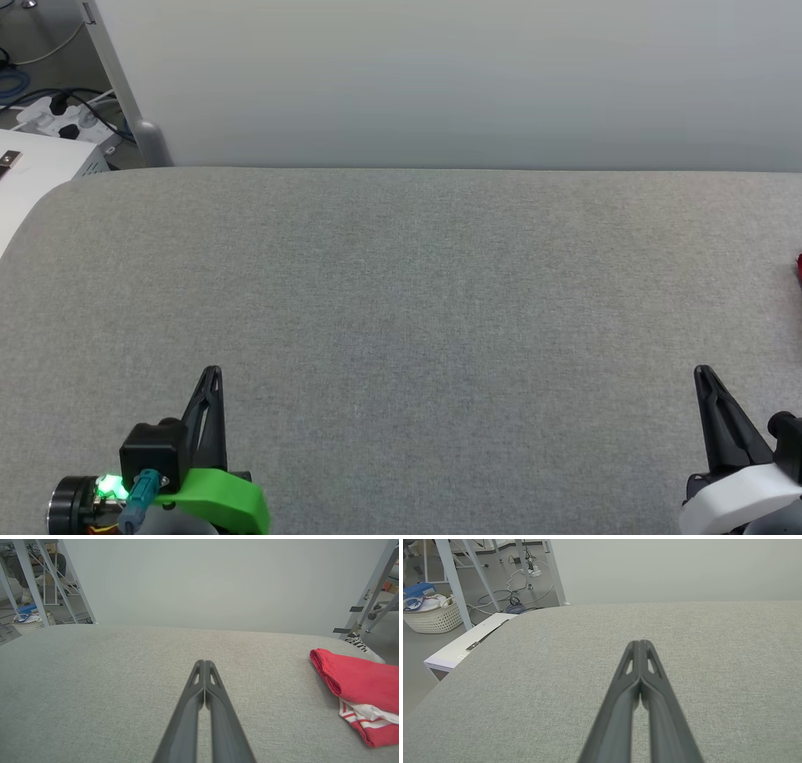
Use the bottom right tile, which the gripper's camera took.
> closest to cam between the surface at (472, 567) and the laundry basket located at (432, 614)? Tell me briefly.
That's the laundry basket located at (432, 614).
> How far is the surface at (454, 635) from me, looking through this camera? (Unit: centimetres) Roughly is fine. Tell me briefly.
I'd say 127 cm.
> what is distance of the surface at (424, 557) to the camera
(Unit: centimetres) Roughly is fine. Tell me briefly.
About 205 cm from the camera.
> which is nearer, the surface at (561, 735) or the surface at (741, 746)
Tell me briefly.
Pretty sure it's the surface at (741, 746).
> I wonder if the surface at (429, 616) is further away from the camera than the surface at (747, 756).
yes
> distance the laundry basket located at (432, 614) and the surface at (429, 616)
(Unit: centimetres) Roughly is fine. Tell me briefly.
approx 3 cm
